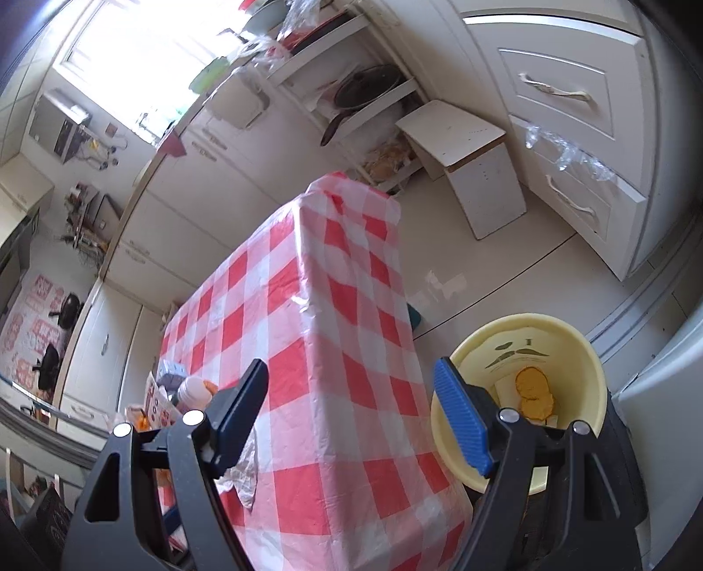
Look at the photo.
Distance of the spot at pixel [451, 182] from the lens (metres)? 0.540 metres
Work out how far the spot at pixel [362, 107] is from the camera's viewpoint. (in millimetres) 730 millimetres
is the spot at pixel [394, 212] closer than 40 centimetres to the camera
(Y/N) N
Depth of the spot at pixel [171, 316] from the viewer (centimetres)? 134.2 centimetres
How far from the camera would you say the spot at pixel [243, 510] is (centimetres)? 18.3 centimetres
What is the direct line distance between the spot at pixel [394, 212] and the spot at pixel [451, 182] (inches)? 5.9 inches
